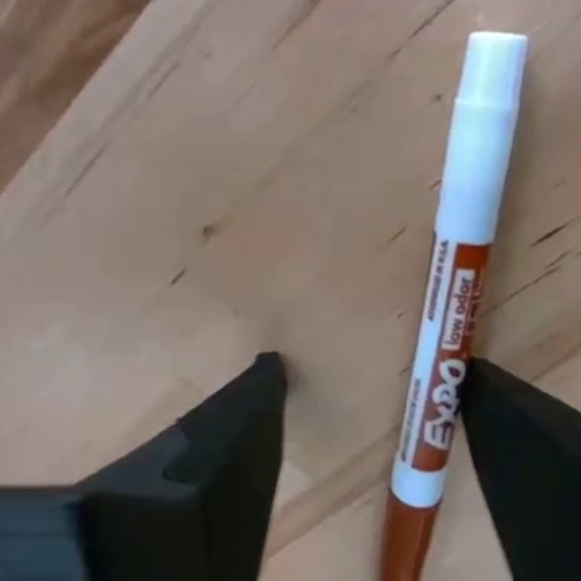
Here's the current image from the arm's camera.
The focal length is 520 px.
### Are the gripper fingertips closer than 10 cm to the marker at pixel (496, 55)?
Yes.

